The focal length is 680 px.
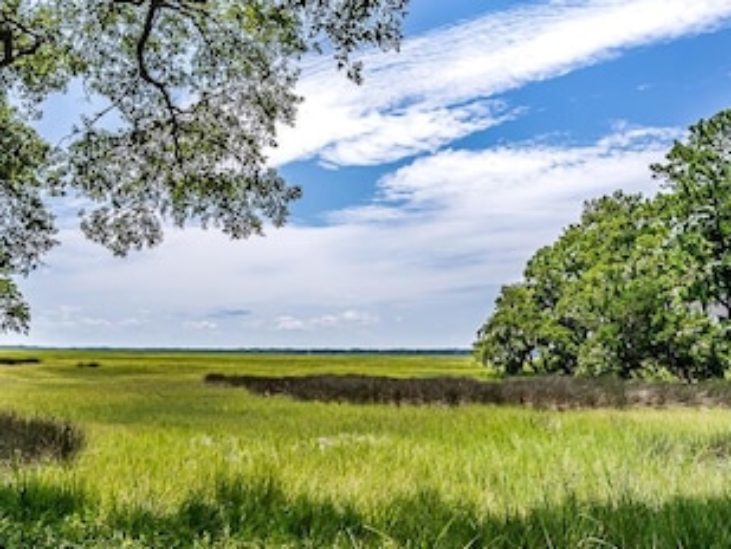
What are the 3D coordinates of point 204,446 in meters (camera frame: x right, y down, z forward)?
(-2.48, 2.55, 10.50)

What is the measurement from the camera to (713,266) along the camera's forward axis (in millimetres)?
26058

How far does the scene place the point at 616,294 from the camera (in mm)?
29136

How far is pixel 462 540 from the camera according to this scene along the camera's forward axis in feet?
16.3

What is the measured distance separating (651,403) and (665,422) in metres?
5.51

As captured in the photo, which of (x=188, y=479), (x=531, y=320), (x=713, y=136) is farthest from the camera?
(x=531, y=320)

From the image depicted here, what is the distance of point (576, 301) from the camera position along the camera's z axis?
3241cm

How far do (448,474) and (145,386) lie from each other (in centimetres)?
2268

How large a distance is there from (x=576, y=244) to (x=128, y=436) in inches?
1231

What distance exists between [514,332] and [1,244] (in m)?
37.1

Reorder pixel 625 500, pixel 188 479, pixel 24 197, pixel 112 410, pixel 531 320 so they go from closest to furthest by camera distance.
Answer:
pixel 625 500
pixel 188 479
pixel 24 197
pixel 112 410
pixel 531 320

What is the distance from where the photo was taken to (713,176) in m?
26.4

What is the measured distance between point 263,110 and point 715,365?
2528 centimetres

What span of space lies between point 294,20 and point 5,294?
5.38 metres

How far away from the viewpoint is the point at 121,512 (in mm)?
5876

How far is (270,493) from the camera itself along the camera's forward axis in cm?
671

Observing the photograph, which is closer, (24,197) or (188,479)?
(188,479)

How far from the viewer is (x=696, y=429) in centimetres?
1153

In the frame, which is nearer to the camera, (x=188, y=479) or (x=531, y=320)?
(x=188, y=479)

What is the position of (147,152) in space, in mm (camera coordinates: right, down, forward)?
(-2997, -1686, 8961)

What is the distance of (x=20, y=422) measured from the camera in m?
13.1

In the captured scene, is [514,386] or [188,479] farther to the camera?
[514,386]

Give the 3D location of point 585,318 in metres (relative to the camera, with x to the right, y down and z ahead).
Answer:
(9.84, 1.80, 31.88)
